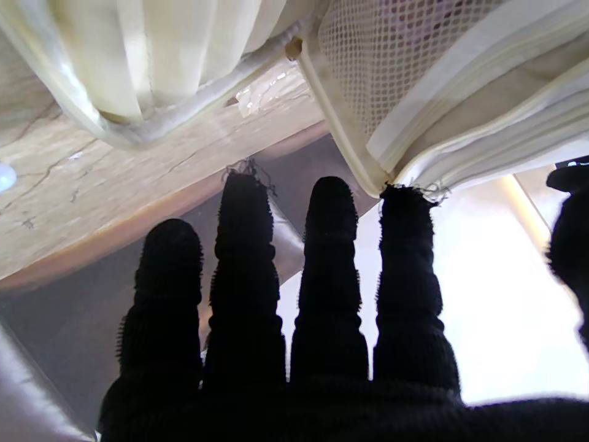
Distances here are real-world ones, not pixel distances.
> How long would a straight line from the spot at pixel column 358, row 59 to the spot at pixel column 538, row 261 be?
~1077 mm
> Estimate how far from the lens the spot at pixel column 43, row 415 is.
~383 mm
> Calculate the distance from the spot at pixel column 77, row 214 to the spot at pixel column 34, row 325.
~177 mm
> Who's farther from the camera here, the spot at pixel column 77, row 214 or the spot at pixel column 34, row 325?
the spot at pixel column 34, row 325
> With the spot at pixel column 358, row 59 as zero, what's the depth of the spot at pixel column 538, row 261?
~799 mm
